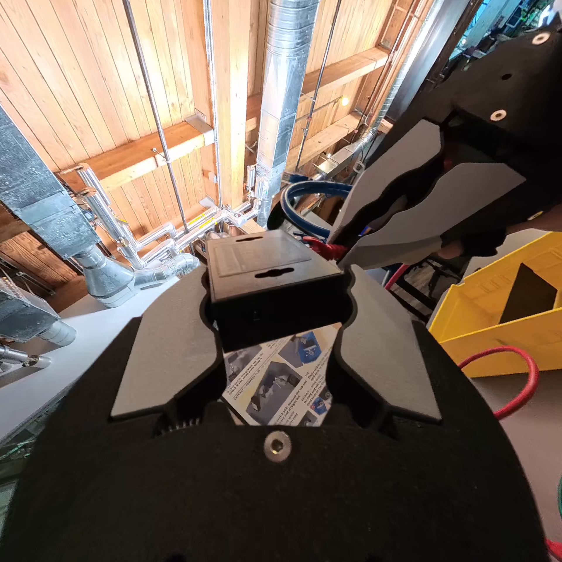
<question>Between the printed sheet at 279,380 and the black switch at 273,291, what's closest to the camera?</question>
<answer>The black switch.</answer>
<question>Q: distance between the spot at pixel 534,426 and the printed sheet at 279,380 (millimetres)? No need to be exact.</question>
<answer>397 millimeters.</answer>
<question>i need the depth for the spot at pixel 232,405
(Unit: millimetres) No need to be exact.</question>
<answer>490 millimeters.</answer>
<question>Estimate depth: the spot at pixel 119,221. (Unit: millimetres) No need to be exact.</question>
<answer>2309 millimeters.</answer>
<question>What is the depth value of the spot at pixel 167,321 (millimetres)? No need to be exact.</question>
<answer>86 millimeters.</answer>
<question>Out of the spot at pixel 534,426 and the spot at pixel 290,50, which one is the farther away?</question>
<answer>The spot at pixel 290,50.</answer>
